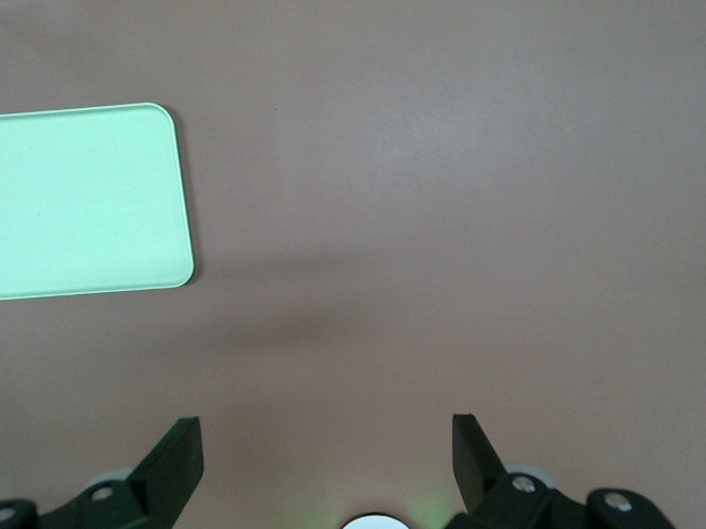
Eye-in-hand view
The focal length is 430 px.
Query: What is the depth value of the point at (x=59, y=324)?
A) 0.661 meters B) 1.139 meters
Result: A
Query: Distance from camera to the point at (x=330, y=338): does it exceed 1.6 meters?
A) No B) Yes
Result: A
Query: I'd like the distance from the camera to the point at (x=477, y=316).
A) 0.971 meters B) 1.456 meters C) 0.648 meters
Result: C
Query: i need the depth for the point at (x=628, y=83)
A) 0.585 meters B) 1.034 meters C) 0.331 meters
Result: A
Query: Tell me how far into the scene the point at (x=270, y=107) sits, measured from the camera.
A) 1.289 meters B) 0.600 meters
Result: B
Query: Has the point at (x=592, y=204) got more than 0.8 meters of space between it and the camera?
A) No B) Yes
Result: A
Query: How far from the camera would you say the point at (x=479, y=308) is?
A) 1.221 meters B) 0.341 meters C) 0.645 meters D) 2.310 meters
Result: C
